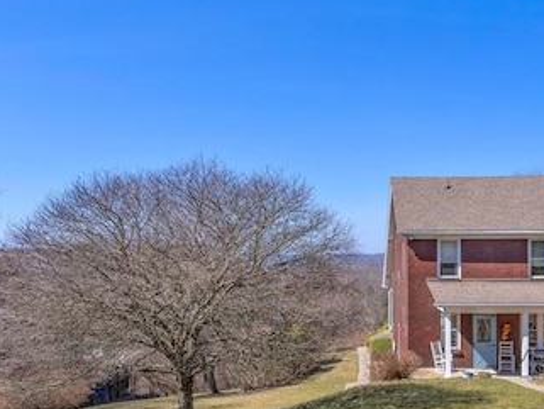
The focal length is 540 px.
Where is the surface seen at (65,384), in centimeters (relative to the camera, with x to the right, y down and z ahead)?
(-372, 330, 982)

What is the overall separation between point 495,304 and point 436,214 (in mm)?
4832

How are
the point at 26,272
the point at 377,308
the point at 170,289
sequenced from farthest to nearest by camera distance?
the point at 377,308
the point at 26,272
the point at 170,289

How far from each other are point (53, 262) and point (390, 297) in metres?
21.7

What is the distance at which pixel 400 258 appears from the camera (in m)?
21.8

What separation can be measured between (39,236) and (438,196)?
54.3 ft

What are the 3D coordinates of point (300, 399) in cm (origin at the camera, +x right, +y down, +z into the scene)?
(94, 622, 1645)

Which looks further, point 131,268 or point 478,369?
point 478,369

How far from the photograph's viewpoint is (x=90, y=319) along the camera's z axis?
28.7 ft

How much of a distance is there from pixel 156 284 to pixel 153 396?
18938mm

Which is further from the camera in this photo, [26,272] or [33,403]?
[33,403]

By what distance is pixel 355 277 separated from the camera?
81.5 feet

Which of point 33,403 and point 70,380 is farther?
point 33,403

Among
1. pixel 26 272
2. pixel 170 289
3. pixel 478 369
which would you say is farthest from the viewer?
pixel 478 369

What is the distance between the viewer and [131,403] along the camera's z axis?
21674 mm

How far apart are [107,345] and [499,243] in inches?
617

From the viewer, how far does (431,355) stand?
1939cm

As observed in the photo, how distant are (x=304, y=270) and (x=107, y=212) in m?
4.01

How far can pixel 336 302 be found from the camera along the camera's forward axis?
54.9 feet

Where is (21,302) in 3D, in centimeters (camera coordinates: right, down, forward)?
(-440, 179, 982)

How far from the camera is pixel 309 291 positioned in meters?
11.4

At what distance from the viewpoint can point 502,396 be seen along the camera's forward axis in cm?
1183

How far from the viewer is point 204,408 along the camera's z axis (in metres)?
17.1
